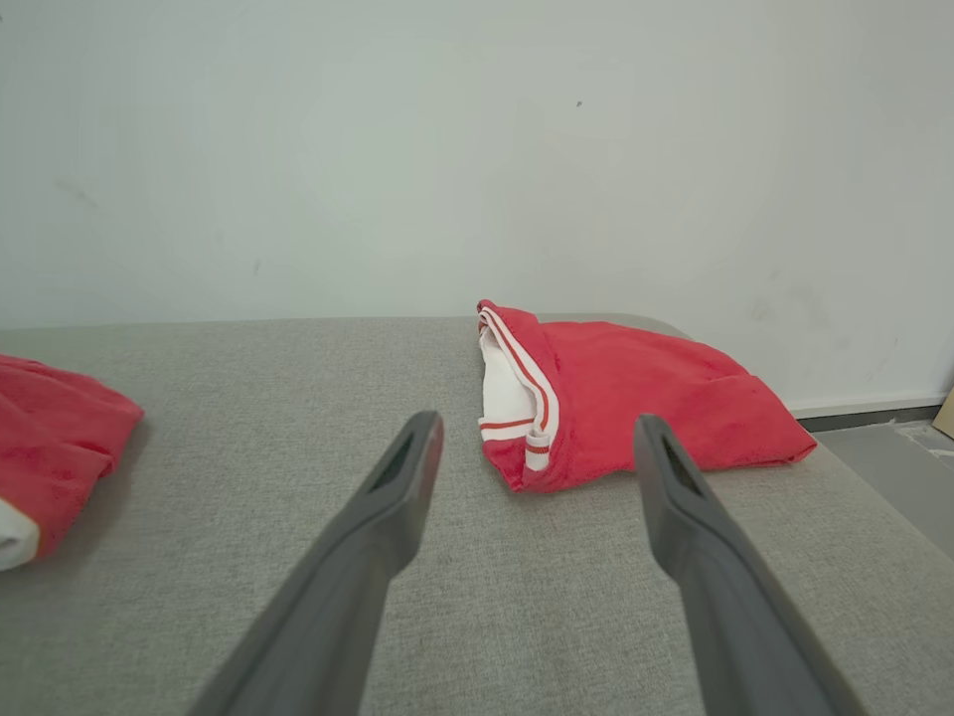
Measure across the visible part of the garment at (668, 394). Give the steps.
Real size ≈ 19.5 cm
Edge pixels: (483, 396), (773, 393)
Size in pixels = √((773 - 483)² + (396 - 393)²) = 290 px
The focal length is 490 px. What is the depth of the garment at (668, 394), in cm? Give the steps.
Distance = focal length × real size / size in pixels = 490 × 19.5 / 290 = 32.9 cm
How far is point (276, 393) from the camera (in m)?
0.31
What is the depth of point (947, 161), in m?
0.73
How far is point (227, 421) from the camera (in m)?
0.28
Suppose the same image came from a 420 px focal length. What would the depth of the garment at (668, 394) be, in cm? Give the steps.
Distance = focal length × real size / size in pixels = 420 × 19.5 / 290 = 28.2 cm
